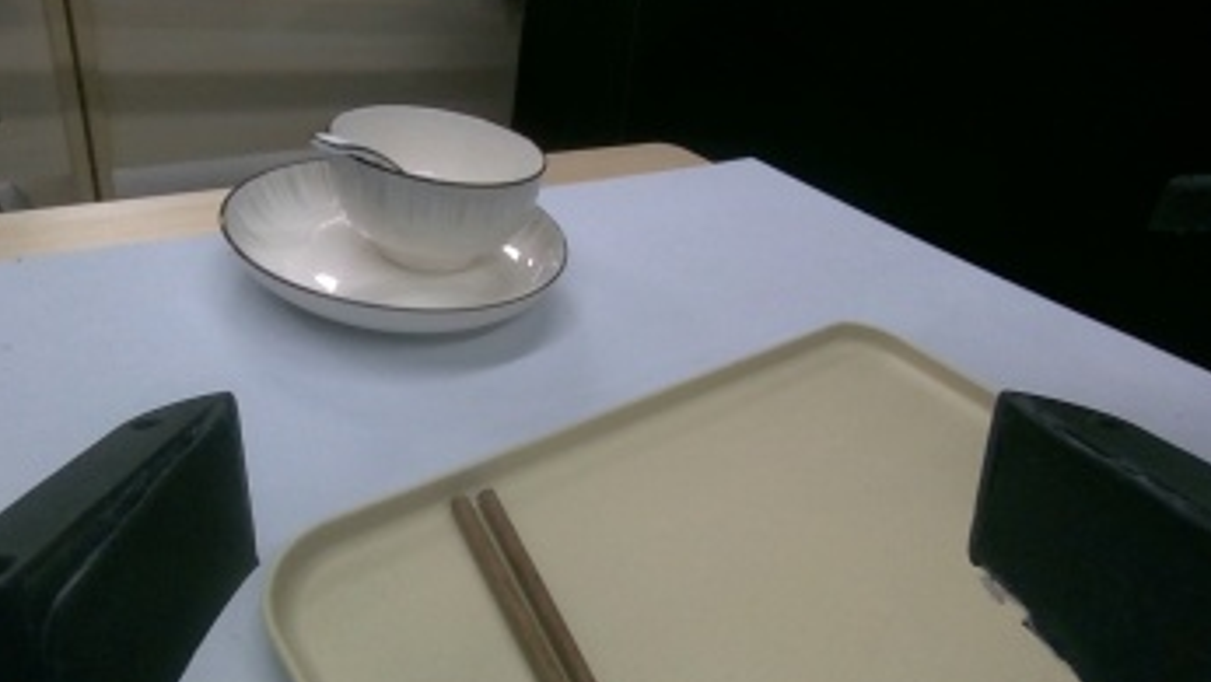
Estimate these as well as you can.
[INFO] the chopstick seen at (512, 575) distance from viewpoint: 0.262 m
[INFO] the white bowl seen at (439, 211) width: 0.099 m
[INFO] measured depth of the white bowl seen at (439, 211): 0.365 m
